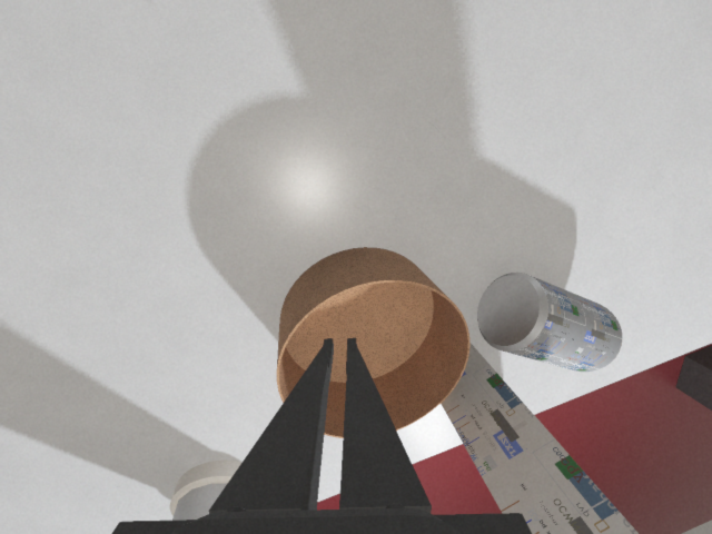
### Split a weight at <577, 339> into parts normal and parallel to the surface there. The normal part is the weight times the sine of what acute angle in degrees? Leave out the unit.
80

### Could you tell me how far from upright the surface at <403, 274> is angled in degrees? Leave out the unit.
0

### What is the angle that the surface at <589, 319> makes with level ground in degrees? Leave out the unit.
41

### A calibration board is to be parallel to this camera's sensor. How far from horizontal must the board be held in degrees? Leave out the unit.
26

